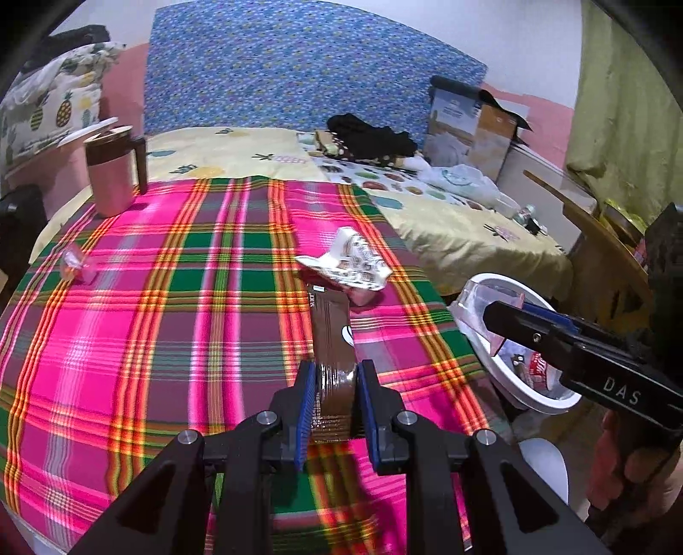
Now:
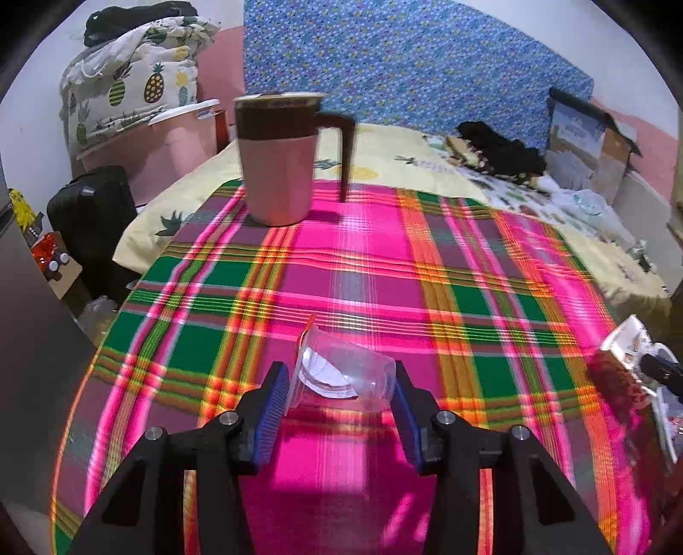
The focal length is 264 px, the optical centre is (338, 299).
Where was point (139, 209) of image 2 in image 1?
[48, 220]
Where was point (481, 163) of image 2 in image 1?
[341, 151]
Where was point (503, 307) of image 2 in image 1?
[224, 241]
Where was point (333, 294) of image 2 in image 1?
[117, 247]
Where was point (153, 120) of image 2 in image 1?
[61, 142]
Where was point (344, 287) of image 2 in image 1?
[124, 243]
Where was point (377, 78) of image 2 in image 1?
[256, 84]
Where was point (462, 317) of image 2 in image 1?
[182, 250]
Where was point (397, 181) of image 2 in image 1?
[238, 175]
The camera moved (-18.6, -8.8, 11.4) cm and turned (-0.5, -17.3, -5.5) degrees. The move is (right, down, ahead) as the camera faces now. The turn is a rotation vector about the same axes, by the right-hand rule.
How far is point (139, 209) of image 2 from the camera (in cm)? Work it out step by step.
In image 1: (48, 220)
Lens distortion: too large to triangulate
Estimated depth ≈ 62.6 cm
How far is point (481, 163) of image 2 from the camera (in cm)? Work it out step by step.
In image 1: (341, 151)
Lens distortion: too large to triangulate
Estimated depth ≈ 79.4 cm
